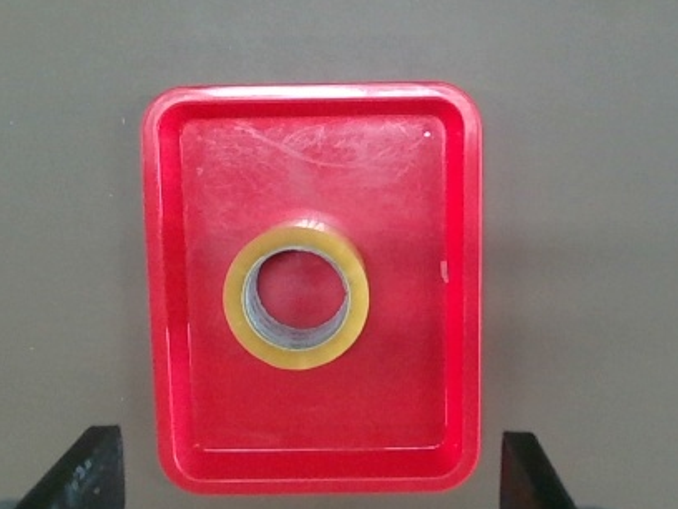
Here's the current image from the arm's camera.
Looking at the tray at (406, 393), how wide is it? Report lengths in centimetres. 26.7 centimetres
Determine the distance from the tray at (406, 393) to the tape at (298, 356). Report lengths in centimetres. 11.0 centimetres
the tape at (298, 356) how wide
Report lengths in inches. 4.3 inches
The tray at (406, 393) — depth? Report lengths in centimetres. 54.9 centimetres
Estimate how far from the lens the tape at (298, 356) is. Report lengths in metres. 0.497 metres
